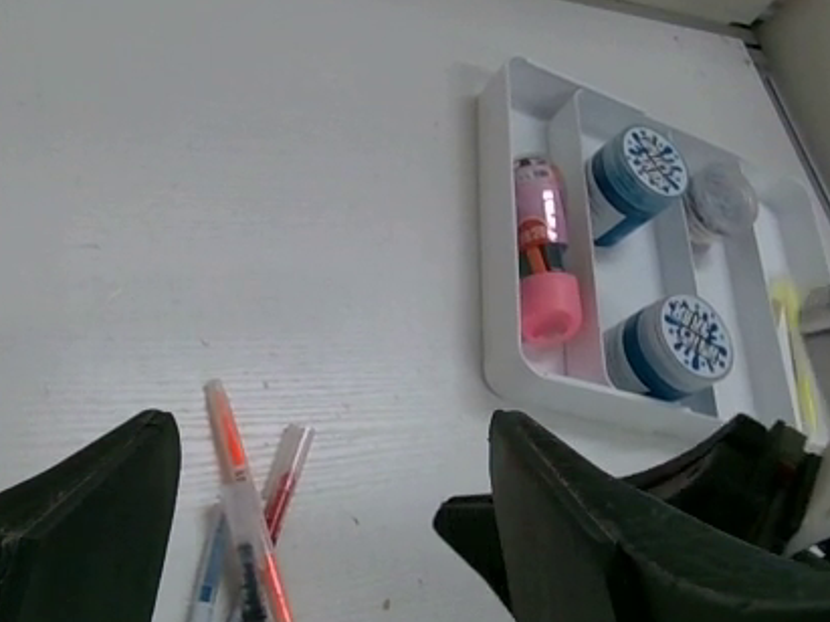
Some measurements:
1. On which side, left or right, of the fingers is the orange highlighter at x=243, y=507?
left
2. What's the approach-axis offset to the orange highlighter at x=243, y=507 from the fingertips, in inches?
3.8in
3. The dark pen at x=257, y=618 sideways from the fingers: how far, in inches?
left: 1.7in
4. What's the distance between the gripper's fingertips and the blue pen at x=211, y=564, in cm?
25.9cm
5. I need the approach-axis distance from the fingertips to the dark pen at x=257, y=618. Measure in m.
0.050m
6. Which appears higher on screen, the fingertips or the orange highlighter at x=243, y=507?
the fingertips
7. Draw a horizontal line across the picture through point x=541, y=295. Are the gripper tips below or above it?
below
